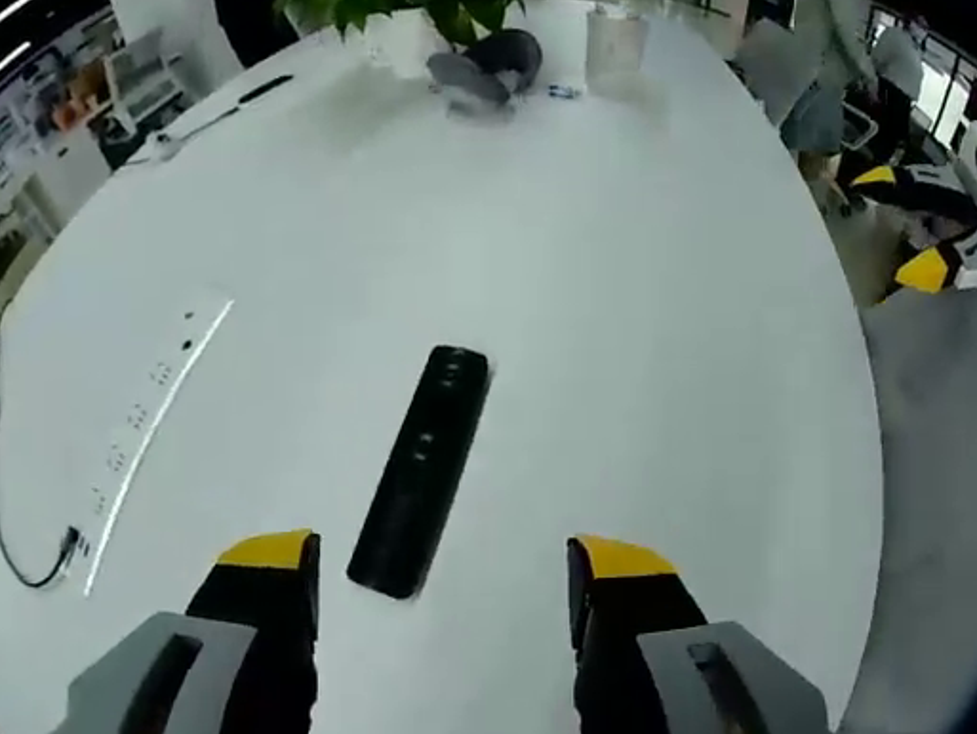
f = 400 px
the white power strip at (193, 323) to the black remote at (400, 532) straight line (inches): 10.0
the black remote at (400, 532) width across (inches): 1.6
